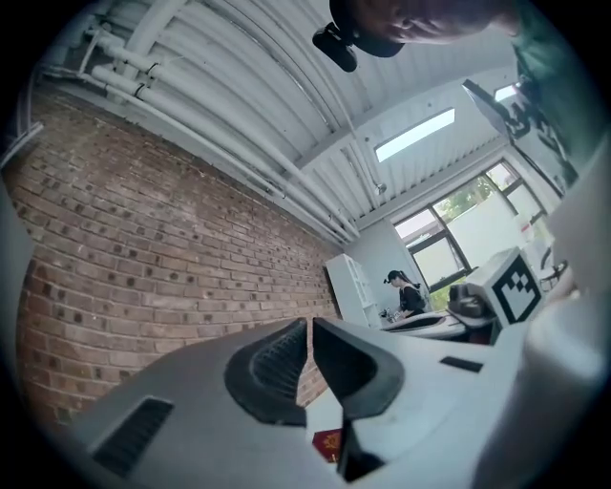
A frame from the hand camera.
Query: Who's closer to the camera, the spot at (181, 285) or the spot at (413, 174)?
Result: the spot at (181, 285)
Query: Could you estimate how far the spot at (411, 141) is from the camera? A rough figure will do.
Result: 113 cm
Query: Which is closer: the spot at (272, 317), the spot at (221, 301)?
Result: the spot at (221, 301)
